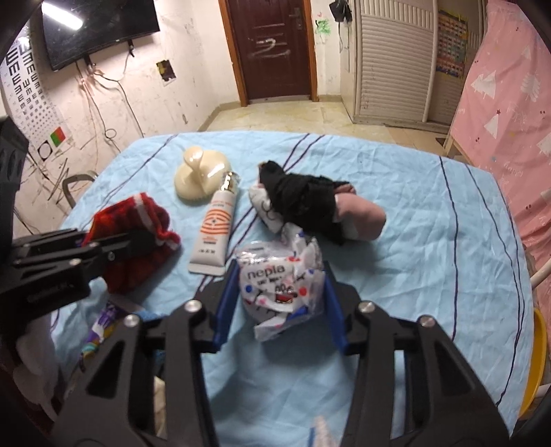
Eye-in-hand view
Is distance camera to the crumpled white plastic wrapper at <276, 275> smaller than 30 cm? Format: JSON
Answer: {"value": true}
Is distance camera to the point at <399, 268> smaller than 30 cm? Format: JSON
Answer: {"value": true}
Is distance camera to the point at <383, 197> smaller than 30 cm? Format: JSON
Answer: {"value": true}
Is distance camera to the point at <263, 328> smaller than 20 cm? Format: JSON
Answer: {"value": true}
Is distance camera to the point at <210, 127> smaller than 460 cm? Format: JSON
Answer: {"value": true}
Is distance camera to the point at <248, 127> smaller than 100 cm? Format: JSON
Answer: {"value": false}
